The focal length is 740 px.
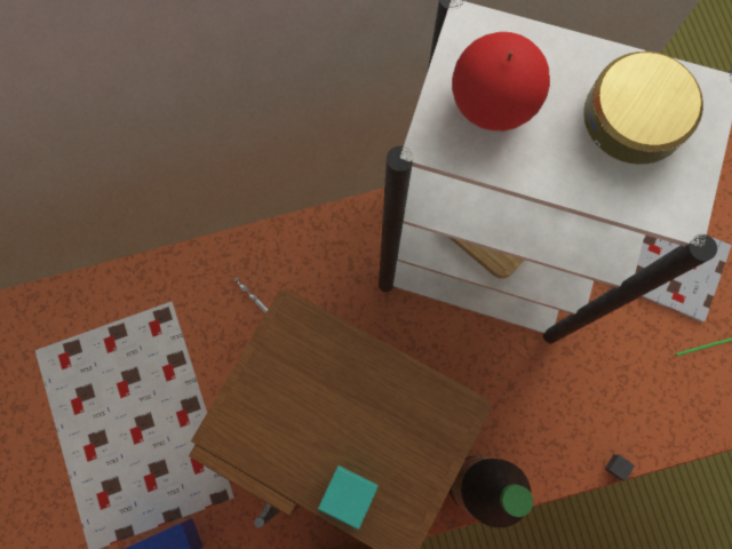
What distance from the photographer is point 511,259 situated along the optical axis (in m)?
0.920

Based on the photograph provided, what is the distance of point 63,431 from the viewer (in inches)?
41.27

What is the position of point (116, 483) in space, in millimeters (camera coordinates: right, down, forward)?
(-351, 293, 1032)

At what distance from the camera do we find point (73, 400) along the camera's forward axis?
1058 mm

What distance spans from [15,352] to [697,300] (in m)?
0.993

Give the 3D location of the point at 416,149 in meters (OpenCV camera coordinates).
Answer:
(0.042, -0.102, 0.606)

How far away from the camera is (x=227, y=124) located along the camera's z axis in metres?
1.188

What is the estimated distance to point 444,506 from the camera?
40.35 inches

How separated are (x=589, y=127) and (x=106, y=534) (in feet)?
2.732

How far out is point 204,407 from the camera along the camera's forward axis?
1055 millimetres

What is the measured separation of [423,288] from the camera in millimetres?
1083

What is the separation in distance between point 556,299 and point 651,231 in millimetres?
328

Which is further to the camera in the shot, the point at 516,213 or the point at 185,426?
the point at 185,426

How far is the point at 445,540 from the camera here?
1.737 meters

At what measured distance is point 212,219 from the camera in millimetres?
1593

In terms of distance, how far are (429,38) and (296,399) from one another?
60.2 centimetres

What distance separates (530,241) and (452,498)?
0.432 m

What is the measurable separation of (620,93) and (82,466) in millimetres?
858

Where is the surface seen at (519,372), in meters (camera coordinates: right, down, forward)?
(0.221, 0.140, 1.065)
